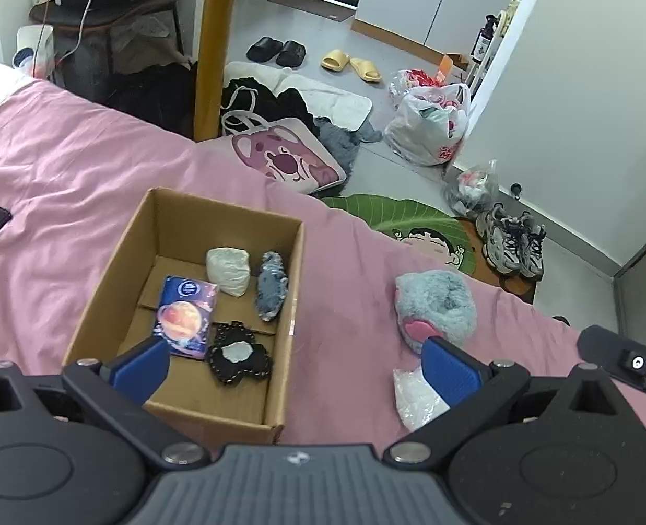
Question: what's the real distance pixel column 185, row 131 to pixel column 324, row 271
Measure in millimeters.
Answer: 837 mm

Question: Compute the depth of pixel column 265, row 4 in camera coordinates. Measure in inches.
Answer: 86.6 in

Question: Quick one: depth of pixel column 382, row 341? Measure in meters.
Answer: 0.402 m

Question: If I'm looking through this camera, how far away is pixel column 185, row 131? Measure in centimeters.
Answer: 104.9 cm

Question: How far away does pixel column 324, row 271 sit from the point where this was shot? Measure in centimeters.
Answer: 43.4 cm

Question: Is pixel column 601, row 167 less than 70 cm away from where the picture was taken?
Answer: nope

